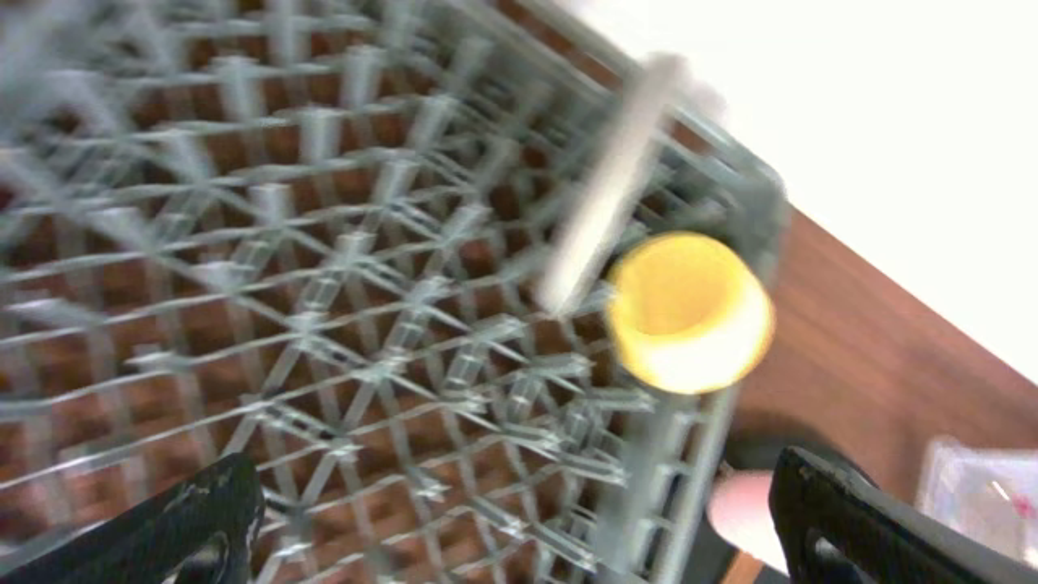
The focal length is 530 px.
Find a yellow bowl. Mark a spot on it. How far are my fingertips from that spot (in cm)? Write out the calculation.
Where the fingertips would meet: pixel (514, 479), depth ~ 9.5 cm
Yellow bowl: pixel (690, 313), depth ~ 35.5 cm
Ahead = object depth - fingertip depth = 35.5 - 9.5 = 26.0 cm
Right of the fingertips ~ 11.6 cm
Down from the fingertips ~ -2.0 cm
Distance = sqrt(ahead**2 + right**2 + down**2) = sqrt(26.0**2 + 11.6**2 + (-2.0)**2) = 28.5 cm
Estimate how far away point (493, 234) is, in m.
0.42
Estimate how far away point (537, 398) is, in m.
0.41
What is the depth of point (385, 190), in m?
0.36
